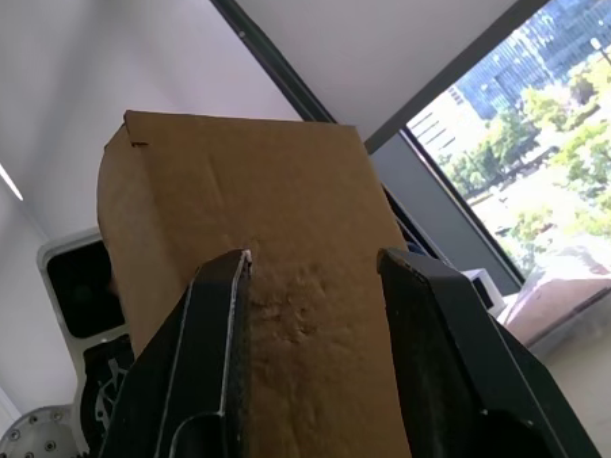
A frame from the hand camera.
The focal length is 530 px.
Measure pixel [327, 236] to pixel [256, 389], straight line. (in cm)
4.2
What's the depth to pixel [256, 389], in cm?
10.0
Who is nearer to the camera, pixel [184, 328] or pixel [327, 236]?
pixel [184, 328]
I'm wondering how far pixel [365, 404] is from pixel [145, 145]. (in cm)
7.3
